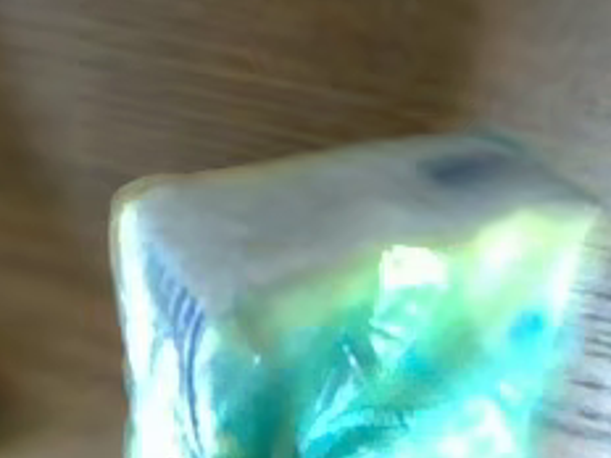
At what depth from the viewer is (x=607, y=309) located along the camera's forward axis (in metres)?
0.140

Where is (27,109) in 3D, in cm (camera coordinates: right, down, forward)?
(-4.5, -1.9, 13.5)

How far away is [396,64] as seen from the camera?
123mm

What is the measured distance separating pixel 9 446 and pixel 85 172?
74mm

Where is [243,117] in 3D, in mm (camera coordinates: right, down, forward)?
(-10, -17, 131)

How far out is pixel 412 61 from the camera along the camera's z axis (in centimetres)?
12.2

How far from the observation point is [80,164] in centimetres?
14.0

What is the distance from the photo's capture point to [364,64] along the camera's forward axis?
12.3 centimetres

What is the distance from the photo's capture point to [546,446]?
0.157 m

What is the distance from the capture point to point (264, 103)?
129 mm

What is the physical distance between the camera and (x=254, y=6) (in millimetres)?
121

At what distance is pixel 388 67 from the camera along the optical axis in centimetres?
12.3

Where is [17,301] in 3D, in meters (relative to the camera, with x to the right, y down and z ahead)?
(-0.055, 0.014, 0.158)
